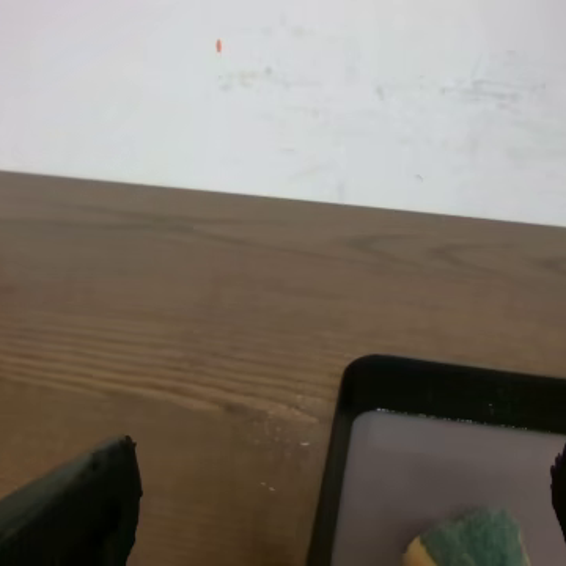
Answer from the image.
Operator: Is the separation between the sponge located at <475, 541> and the tool tip below 360 millimetres? Answer yes or no.
Robot: Yes.
